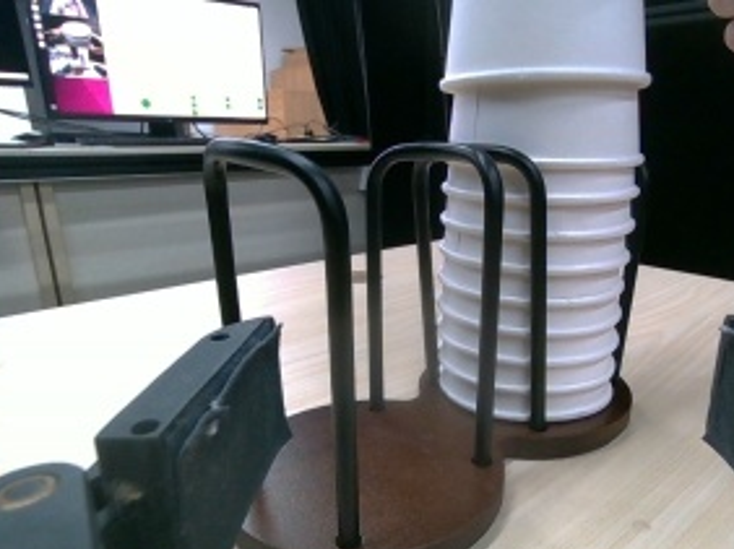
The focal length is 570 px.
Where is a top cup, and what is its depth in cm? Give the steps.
Location: (529, 35)
Opposite edges: (451, 40), (644, 40)
Size in pixels = 644 - 451 = 193 px
Physical size: about 7.6 cm
Depth = focal length * physical size / size in pixels = 570 * 7.6 / 193 = 22.4 cm
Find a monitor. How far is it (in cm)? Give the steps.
Location: (154, 61)
Opposite edges: (37, 66), (264, 66)
Size in pixels = 264 - 37 = 227 px
Physical size: about 62.8 cm
Depth = focal length * physical size / size in pixels = 570 * 62.8 / 227 = 157.7 cm
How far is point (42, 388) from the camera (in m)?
0.30
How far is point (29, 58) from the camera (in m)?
1.45
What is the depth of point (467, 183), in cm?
23.6
